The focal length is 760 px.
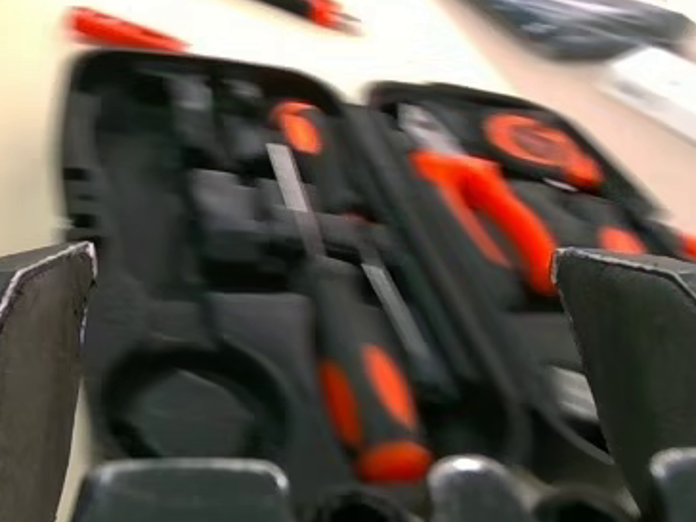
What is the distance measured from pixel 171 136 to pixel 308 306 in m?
0.12

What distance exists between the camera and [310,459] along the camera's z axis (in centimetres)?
21.8

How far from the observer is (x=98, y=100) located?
34.1cm

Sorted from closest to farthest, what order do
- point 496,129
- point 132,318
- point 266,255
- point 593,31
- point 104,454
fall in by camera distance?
point 104,454 < point 132,318 < point 266,255 < point 496,129 < point 593,31

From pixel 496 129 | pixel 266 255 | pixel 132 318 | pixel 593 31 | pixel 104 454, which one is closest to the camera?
pixel 104 454

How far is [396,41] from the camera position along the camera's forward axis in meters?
0.56

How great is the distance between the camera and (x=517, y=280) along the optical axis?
318 millimetres

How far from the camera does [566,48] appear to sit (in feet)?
2.10

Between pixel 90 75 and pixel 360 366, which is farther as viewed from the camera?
pixel 90 75

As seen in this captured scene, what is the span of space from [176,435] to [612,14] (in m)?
0.61

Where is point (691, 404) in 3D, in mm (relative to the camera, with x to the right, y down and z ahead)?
(33, 14, 76)

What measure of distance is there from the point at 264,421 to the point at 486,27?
50.3 cm

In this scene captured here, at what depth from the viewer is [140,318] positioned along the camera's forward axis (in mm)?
241

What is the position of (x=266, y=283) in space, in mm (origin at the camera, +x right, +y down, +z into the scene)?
(-31, 9, 288)

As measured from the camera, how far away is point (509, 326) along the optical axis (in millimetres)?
285

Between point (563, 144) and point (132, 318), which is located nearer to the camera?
point (132, 318)

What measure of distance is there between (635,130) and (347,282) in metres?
0.36

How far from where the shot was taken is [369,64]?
1.667ft

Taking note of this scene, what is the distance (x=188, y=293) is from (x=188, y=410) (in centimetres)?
5.8

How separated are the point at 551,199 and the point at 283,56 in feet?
0.64

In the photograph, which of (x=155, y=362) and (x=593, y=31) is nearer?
(x=155, y=362)

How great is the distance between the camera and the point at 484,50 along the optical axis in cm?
60.0

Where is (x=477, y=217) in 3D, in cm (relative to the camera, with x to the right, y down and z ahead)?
(5.8, -2.0, 34.7)
